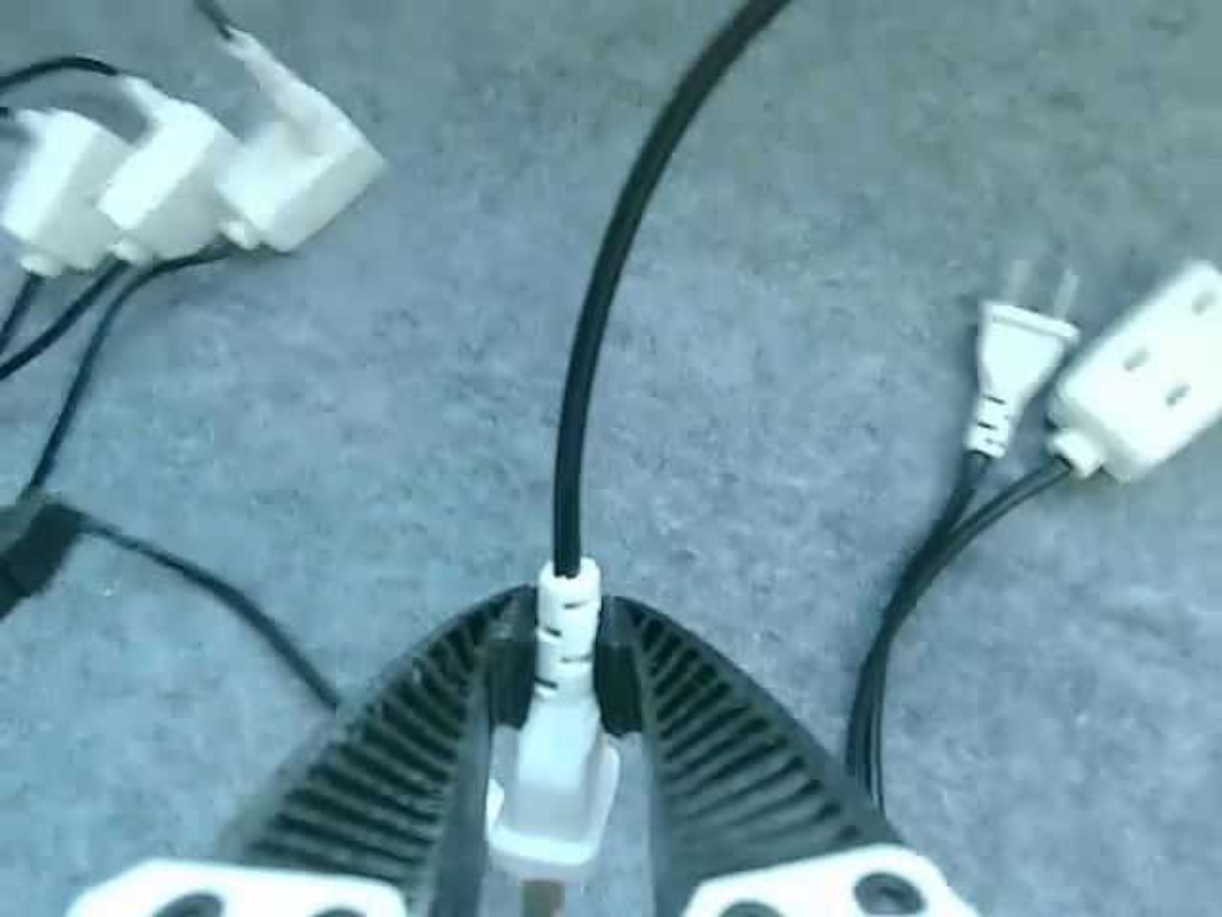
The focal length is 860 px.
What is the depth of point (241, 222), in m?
0.29
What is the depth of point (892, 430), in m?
0.24
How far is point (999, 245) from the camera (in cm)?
24.3
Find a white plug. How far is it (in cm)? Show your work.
Pixel: (52, 220)
Edges: (54, 275), (72, 113)
Apparent size = √((72 − 54)² + (275 − 113)²) = 163 px
Real size ≈ 5.6 cm
Depth = focal length × real size / apparent size = 860 × 5.6 / 163 = 29.5 cm
